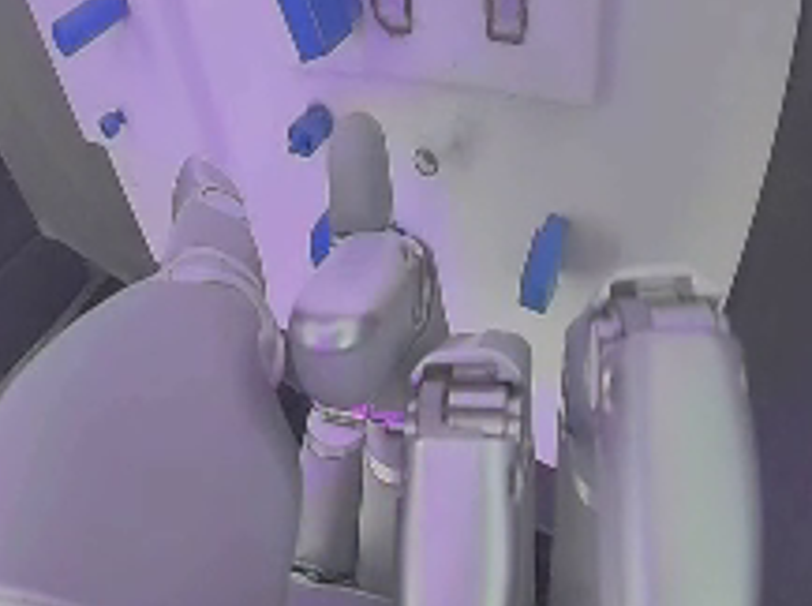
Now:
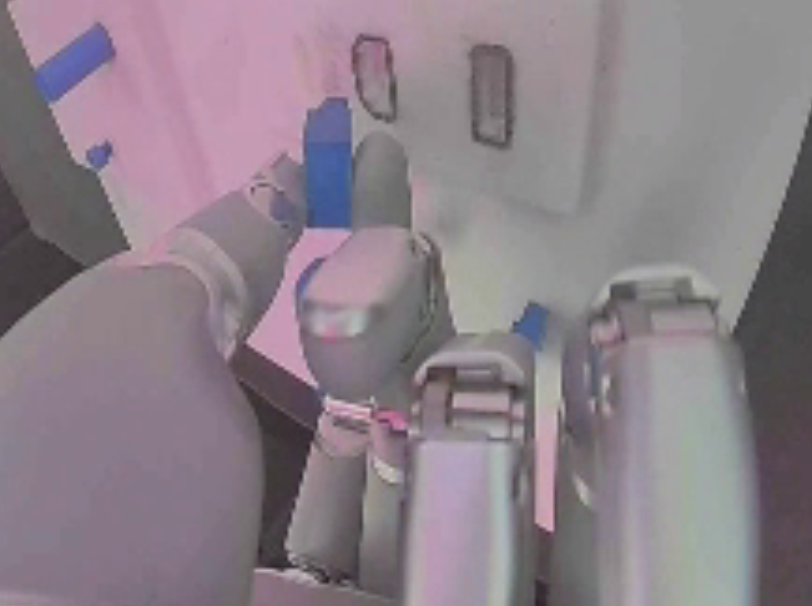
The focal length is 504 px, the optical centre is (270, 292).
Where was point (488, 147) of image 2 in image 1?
[503, 45]
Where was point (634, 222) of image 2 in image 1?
[649, 108]
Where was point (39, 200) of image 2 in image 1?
[47, 192]
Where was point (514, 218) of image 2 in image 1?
[531, 123]
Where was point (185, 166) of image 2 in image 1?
[199, 119]
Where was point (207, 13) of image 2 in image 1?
out of view
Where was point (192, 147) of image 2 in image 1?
[206, 100]
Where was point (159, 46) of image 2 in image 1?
out of view
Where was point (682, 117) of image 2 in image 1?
out of view
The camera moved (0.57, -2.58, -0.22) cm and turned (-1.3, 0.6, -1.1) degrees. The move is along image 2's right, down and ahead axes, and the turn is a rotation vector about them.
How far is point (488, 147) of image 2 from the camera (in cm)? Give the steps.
Same point in image 1: (503, 45)
Lens distortion: too large to triangulate
Depth ≈ 12.9 cm
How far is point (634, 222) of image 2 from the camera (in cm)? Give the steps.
Same point in image 1: (649, 108)
Lens distortion: too large to triangulate
Depth ≈ 11.5 cm
